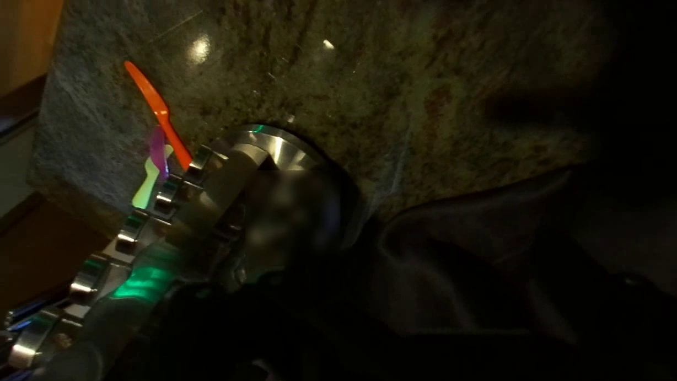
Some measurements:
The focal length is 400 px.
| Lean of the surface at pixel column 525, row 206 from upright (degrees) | 74 |
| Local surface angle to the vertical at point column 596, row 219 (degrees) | 44 |
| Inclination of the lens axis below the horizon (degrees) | 47 |
